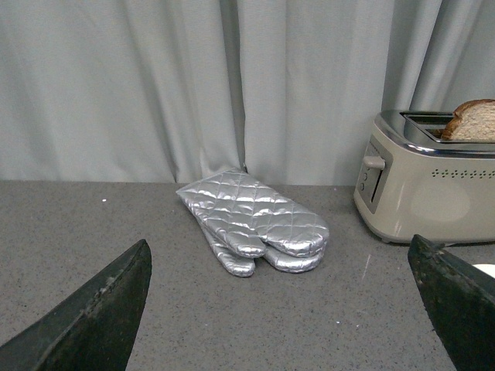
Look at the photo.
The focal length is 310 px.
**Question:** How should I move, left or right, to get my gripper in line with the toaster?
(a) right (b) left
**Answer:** (a) right

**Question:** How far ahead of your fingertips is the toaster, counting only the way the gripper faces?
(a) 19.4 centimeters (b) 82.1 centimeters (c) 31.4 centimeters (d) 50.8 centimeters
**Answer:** (c) 31.4 centimeters

